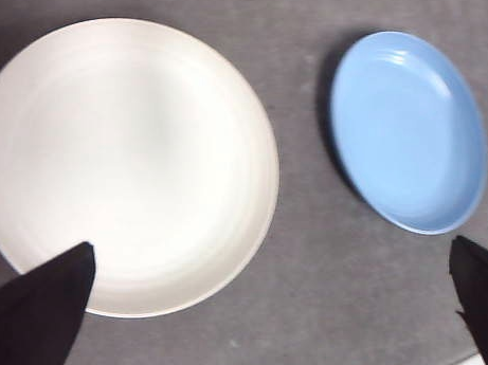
What is the distance that the fingertips are from the blue plate located at column 409, row 131?
A) 1368 millimetres
B) 731 millimetres
C) 391 millimetres
D) 209 millimetres
C
Along the direction of approach, how far does the white plate located at column 122, row 139 lie ahead of the tips?
A) 436 millimetres
B) 218 millimetres
B
left/right distance from the fingertips to the white plate located at column 122, row 139
A) left: 110 millimetres
B) right: 110 millimetres
A
